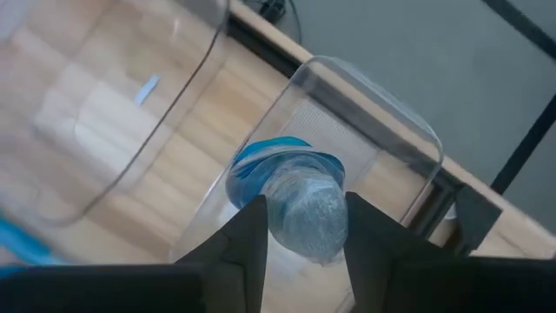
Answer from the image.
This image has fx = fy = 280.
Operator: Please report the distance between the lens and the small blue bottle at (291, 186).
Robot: 0.101m
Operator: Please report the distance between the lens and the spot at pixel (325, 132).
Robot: 0.348m
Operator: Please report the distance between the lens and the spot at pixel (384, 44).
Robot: 1.193m
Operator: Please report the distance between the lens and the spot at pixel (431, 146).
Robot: 0.355m
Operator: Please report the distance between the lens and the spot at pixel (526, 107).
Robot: 1.246m
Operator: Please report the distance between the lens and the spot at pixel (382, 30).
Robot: 1.191m
